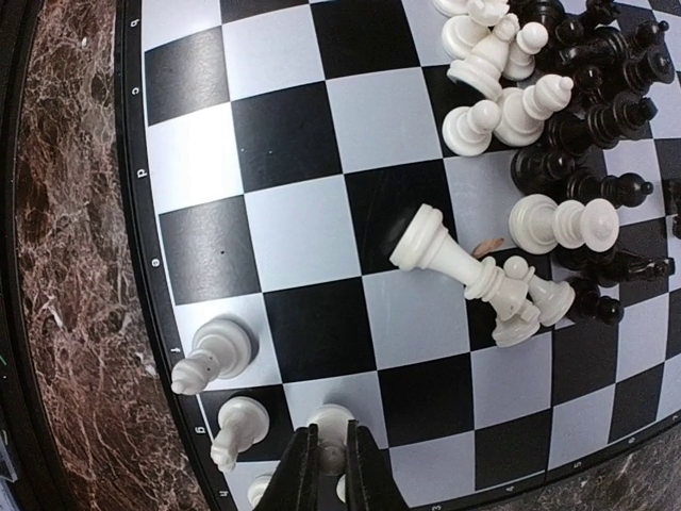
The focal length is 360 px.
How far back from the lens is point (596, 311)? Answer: It's about 3.6in away.
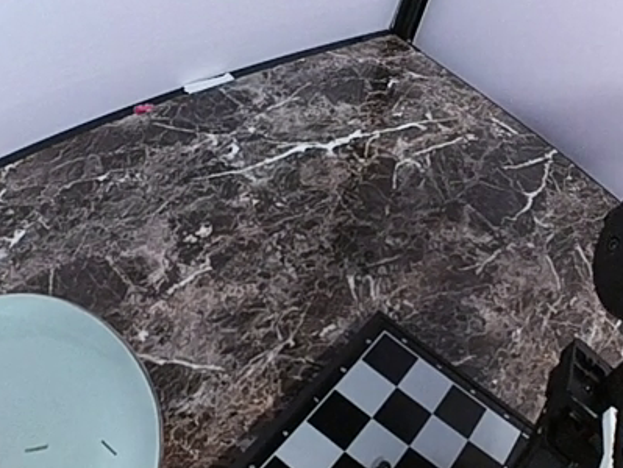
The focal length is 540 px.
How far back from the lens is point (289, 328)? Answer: It's about 15.5in away.
